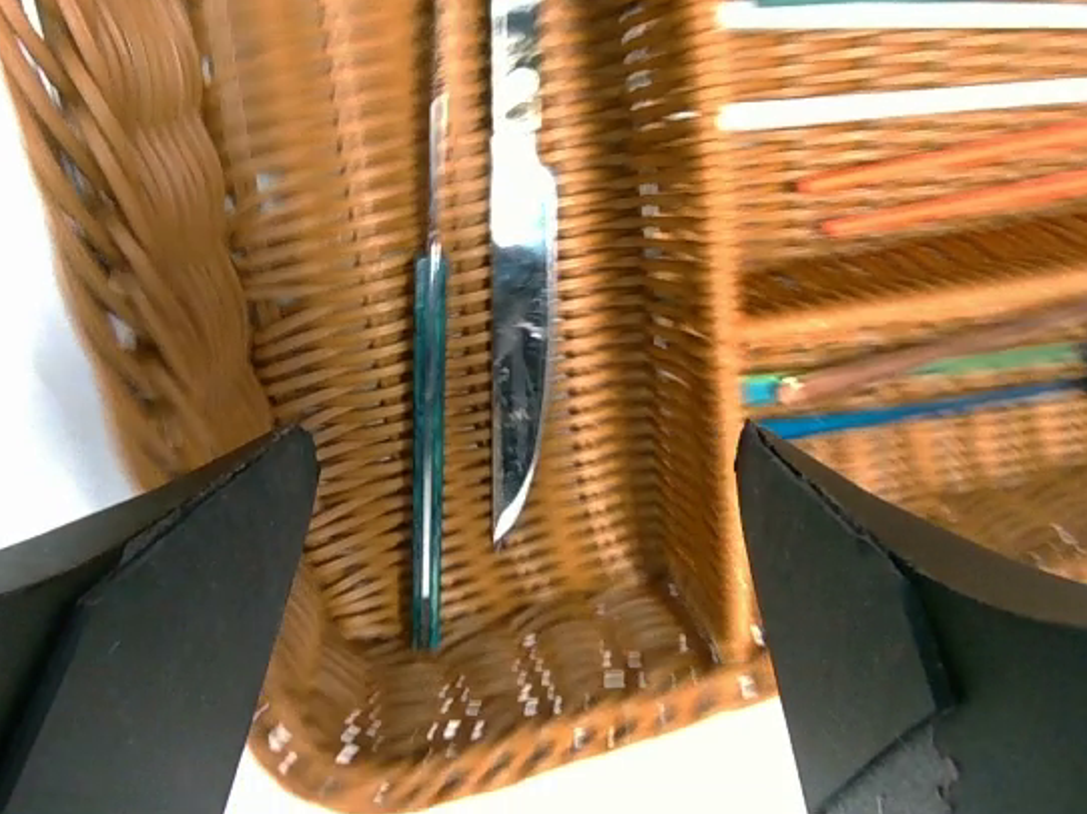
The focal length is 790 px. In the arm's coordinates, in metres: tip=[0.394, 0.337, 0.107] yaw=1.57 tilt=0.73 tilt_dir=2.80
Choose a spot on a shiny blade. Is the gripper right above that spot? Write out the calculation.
Shiny blade: at (518, 305)
Where the gripper would land: (459, 359)
Error right in the picture ≈ 0.015 m
Error up in the picture ≈ 0.015 m
Picture right, in the arm's axes = (cos(yaw), sin(yaw)) = (cos(1.57), sin(1.57)) = (0.001, 1.000)
Picture up, in the arm's axes = (-sin(yaw), cos(yaw)) = (-1.000, 0.001)
Move = error right × picture right + error up × picture up = 0.015 × (0.001, 1.000) + 0.015 × (-1.000, 0.001) = (-0.015, 0.015) m
New position = tip + move = (0.394, 0.337) + (-0.015, 0.015) = (0.379, 0.352) m
Distance to move = √((-0.015)² + 0.015²) = 0.021 m
Lined up (within 0.02 m)? 0.021 ≥ 0.02, so no
